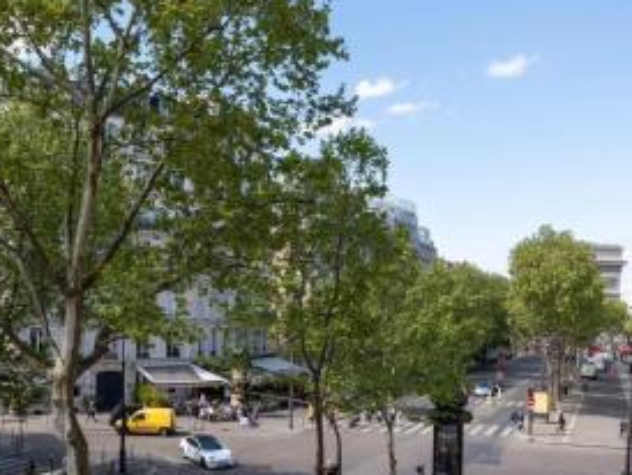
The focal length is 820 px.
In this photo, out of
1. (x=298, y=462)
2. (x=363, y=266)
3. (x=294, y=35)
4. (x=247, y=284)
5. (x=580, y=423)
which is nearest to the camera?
(x=294, y=35)

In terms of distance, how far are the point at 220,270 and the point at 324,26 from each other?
14.4 ft

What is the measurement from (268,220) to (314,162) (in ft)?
4.34

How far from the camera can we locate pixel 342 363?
21.9 metres

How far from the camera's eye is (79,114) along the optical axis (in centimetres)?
1232

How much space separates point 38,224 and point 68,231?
690cm

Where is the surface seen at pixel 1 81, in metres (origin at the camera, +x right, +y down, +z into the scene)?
(-4.99, -2.44, 13.12)

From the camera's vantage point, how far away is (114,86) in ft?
39.0

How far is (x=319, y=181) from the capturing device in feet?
46.8

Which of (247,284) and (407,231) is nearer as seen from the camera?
(247,284)

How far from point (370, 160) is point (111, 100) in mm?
7537

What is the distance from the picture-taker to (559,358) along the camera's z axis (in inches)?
2603

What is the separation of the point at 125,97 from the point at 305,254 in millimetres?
7088

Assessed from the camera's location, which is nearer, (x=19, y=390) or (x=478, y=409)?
(x=19, y=390)

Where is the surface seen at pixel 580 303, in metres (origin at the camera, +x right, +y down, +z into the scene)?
(20.09, 5.20, 64.28)

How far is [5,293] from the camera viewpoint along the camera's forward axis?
992 inches

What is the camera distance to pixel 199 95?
1307 centimetres

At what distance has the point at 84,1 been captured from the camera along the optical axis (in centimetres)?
1150

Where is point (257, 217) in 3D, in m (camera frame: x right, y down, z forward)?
(-1.02, -0.31, 14.15)

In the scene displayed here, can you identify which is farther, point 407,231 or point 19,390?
point 19,390

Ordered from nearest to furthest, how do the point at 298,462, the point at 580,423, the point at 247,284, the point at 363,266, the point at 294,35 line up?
the point at 294,35 < the point at 247,284 < the point at 363,266 < the point at 298,462 < the point at 580,423

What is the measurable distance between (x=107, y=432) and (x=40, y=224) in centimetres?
3032

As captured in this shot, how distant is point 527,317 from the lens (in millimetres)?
65564
